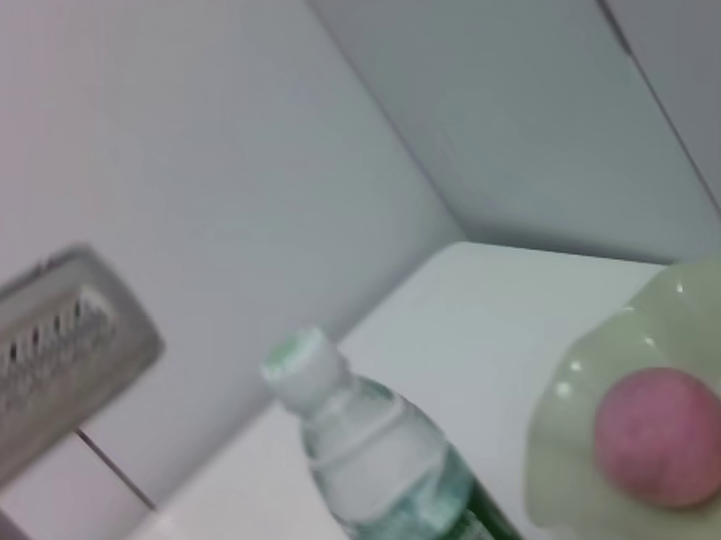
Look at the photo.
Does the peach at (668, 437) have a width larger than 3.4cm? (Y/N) Y.
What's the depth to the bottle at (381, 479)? About 41.4cm.
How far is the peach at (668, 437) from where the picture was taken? About 44.3cm.
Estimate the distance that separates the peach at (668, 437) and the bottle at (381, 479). About 13.0cm.
